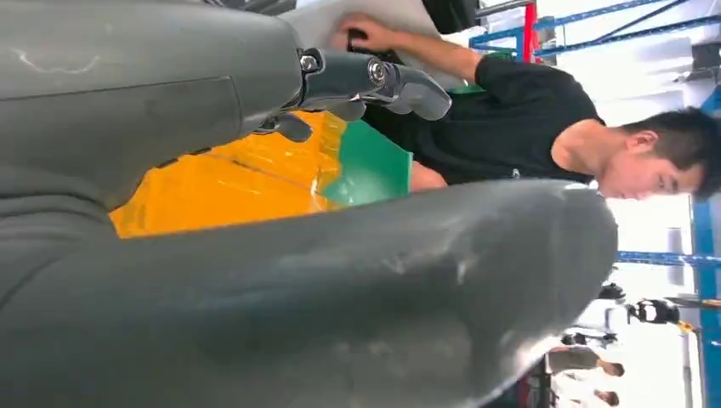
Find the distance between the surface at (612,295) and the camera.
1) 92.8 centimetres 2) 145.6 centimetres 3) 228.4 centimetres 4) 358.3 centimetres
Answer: 2
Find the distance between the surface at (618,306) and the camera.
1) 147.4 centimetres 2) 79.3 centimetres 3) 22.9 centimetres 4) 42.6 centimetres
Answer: 1
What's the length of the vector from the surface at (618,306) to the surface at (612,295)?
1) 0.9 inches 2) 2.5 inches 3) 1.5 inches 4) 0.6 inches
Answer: 2
